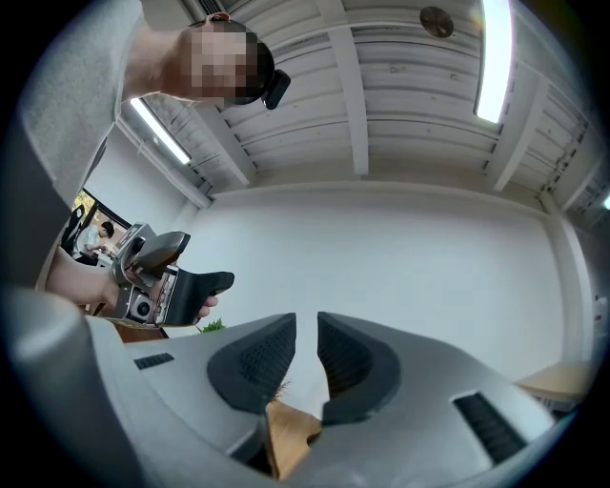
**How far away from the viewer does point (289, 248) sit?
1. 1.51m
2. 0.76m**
1

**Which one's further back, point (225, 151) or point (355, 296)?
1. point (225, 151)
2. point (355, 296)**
1

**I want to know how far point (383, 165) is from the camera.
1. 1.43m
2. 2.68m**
1

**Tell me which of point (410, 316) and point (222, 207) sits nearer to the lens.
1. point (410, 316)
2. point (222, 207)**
1

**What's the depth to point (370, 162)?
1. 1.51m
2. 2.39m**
1

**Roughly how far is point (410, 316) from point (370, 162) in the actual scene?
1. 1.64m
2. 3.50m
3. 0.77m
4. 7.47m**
1

